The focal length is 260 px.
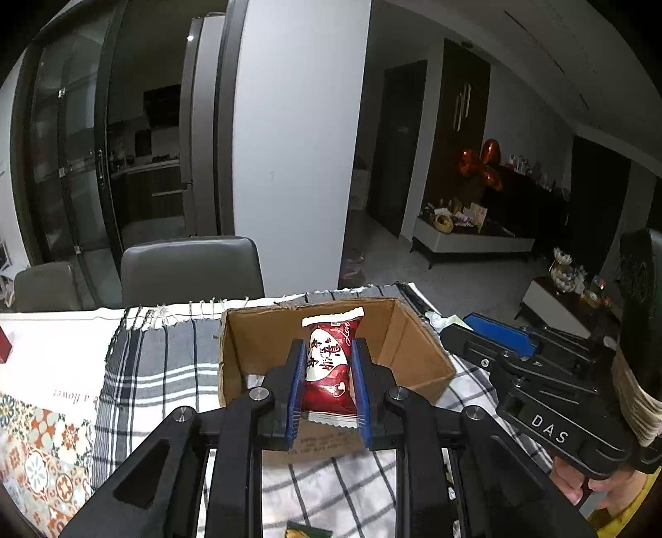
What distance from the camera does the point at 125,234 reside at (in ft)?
7.456

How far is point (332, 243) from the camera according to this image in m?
1.421

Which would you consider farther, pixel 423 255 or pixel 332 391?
pixel 423 255

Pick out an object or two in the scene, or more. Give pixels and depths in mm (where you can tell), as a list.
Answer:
- open cardboard box [410, 335]: 317 mm
- green packet [306, 532]

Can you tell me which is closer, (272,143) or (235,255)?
(235,255)

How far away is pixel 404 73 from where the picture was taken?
2087 mm

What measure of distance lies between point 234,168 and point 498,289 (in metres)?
2.438

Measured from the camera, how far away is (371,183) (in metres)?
3.241

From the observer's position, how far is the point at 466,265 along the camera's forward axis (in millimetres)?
2447

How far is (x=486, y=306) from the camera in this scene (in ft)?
6.064

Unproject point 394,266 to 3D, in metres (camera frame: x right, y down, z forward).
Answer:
(0.600, -0.138, 2.258)

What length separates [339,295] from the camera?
1.905 feet

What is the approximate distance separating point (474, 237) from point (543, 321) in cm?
110.3

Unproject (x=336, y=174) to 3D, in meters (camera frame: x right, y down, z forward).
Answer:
(0.041, -0.538, 1.195)

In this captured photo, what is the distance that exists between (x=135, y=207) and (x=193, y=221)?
6.755 feet

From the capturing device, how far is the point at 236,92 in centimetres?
83.5

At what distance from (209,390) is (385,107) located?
11.120ft

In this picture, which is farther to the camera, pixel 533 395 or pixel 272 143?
pixel 272 143
